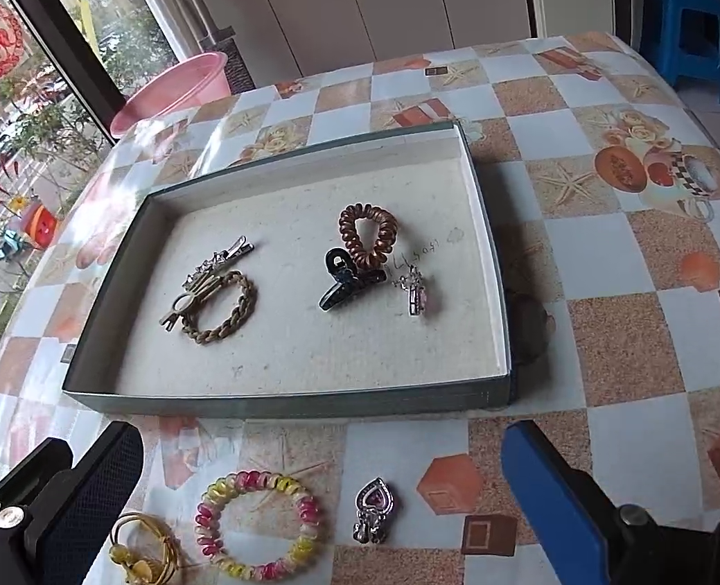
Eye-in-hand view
Need depth of the small silver clip at (x=416, y=291) from the camera.
a) 74 mm b) 134 mm c) 243 mm d) 440 mm
c
What's the camera depth reading for the heart clip at (x=375, y=511)?
a) 188 mm b) 278 mm c) 86 mm d) 127 mm
a
Which one is closer up, the bow at (x=186, y=301) or the shallow grey-green box at (x=290, y=402)?
a) the bow b) the shallow grey-green box
b
Am I right that the pink basin at (x=172, y=91) is closer to the camera than the checked patterned tablecloth at (x=643, y=261), or not?
a) Yes b) No
b
Is the surface at (x=236, y=113) farther from the camera than the surface at (x=640, y=443), or is it the other way around?
a) the surface at (x=640, y=443) b) the surface at (x=236, y=113)
b
I'd like to know the distance between the surface at (x=425, y=24) and the checked patterned tablecloth at (x=643, y=261).
a) 983 mm b) 1378 mm
b
Verify: the surface at (x=322, y=538) has smaller depth from the camera than the surface at (x=365, y=416).
a) No b) Yes
b
Find the distance between the surface at (x=425, y=24) and the camera.
a) 839 mm b) 1262 mm
b
